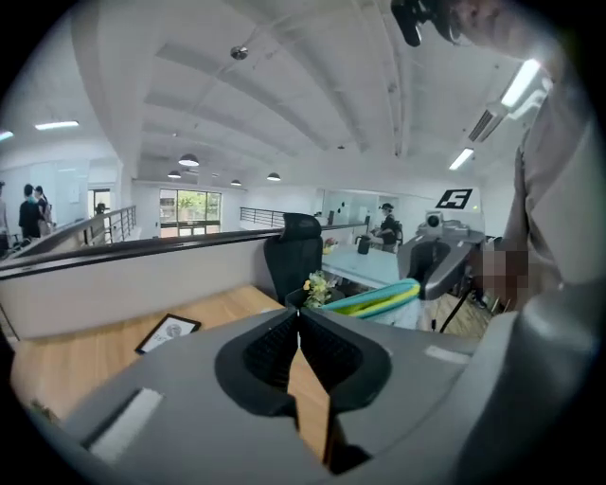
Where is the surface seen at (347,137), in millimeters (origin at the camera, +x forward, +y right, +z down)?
(3954, 1599, -3343)

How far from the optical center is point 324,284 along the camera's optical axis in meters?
0.948

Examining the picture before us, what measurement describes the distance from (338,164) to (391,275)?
5067 mm

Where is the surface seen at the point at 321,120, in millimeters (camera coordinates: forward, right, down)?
(3288, 627, -3337)

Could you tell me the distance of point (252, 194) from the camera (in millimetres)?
6587

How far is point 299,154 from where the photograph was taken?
5586 millimetres

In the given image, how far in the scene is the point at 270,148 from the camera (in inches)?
195.25

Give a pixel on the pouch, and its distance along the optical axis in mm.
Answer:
(378, 296), 129 mm

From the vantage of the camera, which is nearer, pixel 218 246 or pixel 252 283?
pixel 218 246

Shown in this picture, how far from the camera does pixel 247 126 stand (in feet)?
12.039

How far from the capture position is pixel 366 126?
3.036m

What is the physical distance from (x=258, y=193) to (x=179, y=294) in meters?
6.583

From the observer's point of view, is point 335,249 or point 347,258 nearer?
point 347,258

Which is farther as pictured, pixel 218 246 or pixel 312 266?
pixel 312 266

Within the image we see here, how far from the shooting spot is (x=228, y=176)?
584.0 cm

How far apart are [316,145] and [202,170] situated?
4797mm

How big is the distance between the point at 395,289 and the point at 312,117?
15.118ft

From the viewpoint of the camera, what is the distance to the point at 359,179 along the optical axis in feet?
15.577
